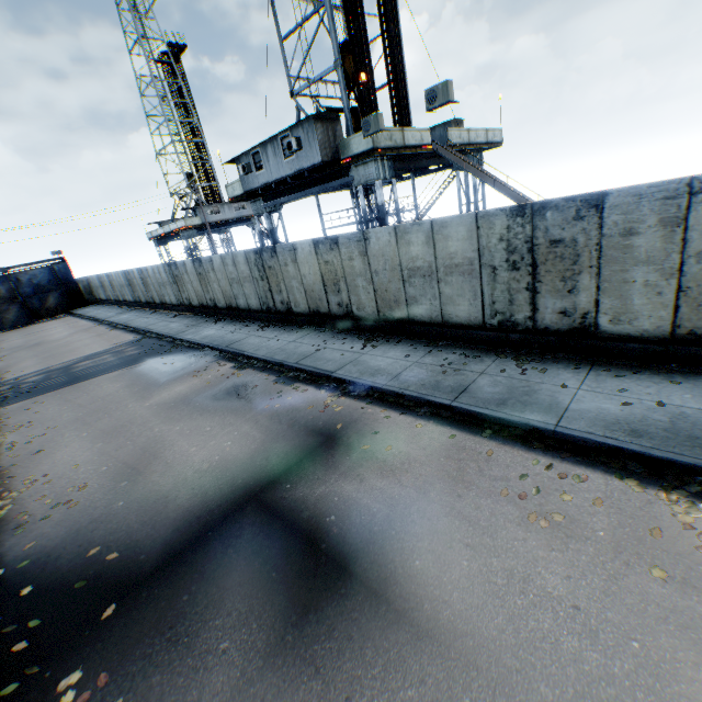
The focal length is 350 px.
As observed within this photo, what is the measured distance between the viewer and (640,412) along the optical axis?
5.84 meters

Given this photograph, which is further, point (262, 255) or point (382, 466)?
point (262, 255)

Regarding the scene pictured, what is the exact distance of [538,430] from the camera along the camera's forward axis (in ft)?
20.0

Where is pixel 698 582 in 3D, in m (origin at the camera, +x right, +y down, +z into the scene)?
(3.58, 2.39, 3.62)

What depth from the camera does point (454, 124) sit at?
22.4 metres

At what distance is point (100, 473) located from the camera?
7852 millimetres

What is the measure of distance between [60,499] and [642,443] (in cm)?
1063

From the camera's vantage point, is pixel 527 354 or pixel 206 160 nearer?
pixel 527 354

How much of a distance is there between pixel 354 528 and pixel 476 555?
168 cm

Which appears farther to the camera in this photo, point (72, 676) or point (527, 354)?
point (527, 354)

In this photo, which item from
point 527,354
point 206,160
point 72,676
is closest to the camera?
point 72,676

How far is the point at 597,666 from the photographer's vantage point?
3.18 m

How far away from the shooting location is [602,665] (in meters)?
3.18

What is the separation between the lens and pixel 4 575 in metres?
5.62

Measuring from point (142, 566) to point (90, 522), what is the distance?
6.51 ft

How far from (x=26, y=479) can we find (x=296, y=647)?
828 cm

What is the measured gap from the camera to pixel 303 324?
1488 cm

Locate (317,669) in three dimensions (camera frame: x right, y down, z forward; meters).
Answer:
(-0.34, 3.26, 3.59)

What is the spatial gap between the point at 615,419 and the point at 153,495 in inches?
331

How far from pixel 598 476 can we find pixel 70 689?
278 inches

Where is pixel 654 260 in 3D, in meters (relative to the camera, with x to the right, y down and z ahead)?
(5.58, -1.66, 6.46)

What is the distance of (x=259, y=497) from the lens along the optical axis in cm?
610

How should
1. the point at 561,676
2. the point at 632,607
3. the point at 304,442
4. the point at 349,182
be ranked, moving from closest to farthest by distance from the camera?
the point at 561,676
the point at 632,607
the point at 304,442
the point at 349,182
